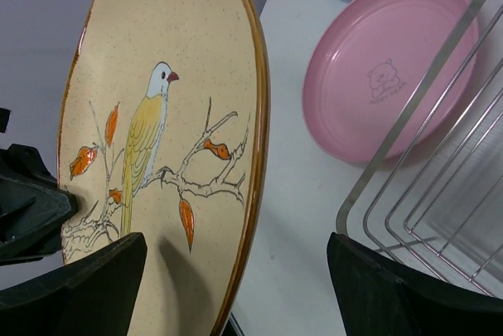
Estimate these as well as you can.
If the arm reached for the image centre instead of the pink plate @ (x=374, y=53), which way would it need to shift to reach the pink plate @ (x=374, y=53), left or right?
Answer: Right.
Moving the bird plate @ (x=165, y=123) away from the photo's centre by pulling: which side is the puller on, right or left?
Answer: Left.
